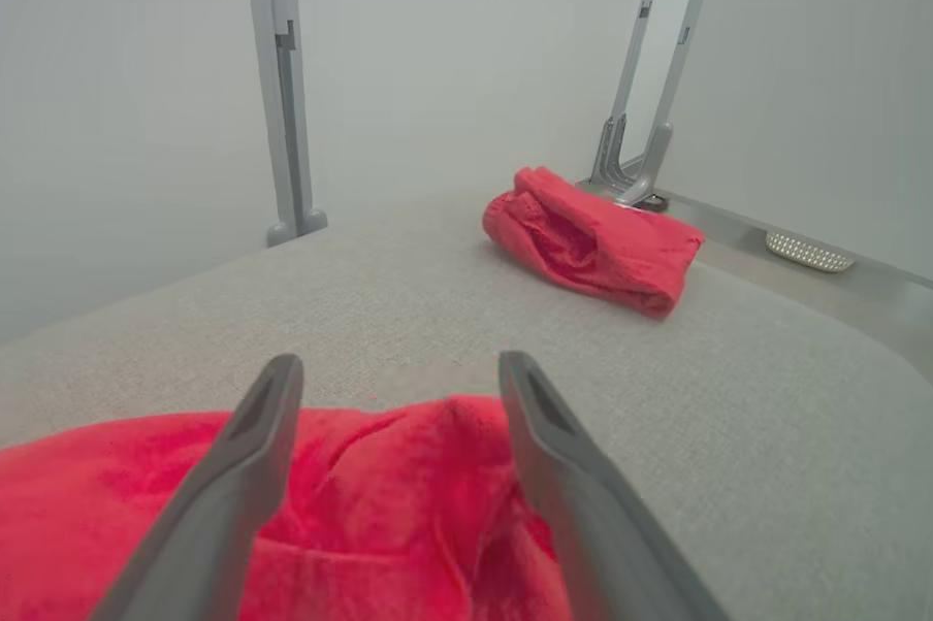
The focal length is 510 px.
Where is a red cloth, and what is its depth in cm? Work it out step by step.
Location: (609, 250)
Opposite edges: (491, 203), (684, 277)
Apparent size = √((684 − 491)² + (277 − 203)²) = 207 px
Actual size ≈ 15.2 cm
Distance = focal length × actual size ÷ apparent size = 510 × 15.2 ÷ 207 = 37.4 cm
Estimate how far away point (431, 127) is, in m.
0.891
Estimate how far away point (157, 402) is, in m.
0.277
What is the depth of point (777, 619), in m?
0.209
